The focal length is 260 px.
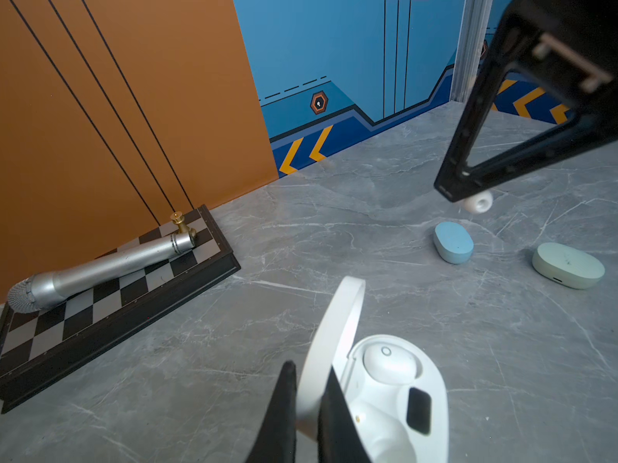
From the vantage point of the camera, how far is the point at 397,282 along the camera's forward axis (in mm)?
348

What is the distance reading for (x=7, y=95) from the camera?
352 millimetres

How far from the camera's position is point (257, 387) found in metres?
0.285

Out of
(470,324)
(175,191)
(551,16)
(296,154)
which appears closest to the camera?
(551,16)

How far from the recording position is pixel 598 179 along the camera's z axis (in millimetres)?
418

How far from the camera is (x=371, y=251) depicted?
1.284 feet

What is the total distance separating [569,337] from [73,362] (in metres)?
0.575

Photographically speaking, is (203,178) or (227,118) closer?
(227,118)

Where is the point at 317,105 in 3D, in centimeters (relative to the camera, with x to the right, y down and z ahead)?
(1.9, -26.7, 58.3)

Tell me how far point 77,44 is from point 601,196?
792 millimetres

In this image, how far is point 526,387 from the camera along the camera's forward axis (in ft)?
0.804

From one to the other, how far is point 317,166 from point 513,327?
44.9 centimetres

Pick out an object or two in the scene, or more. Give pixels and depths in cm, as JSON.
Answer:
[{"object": "open white case", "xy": [433, 384], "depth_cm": 10.5}, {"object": "seated earbud", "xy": [387, 363], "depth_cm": 10.8}]

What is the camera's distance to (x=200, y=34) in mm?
419

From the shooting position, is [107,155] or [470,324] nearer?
[470,324]

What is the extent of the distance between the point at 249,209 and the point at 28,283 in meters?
0.324

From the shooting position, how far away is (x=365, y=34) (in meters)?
0.558

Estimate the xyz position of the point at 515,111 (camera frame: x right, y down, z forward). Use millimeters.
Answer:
(532, -291, 665)
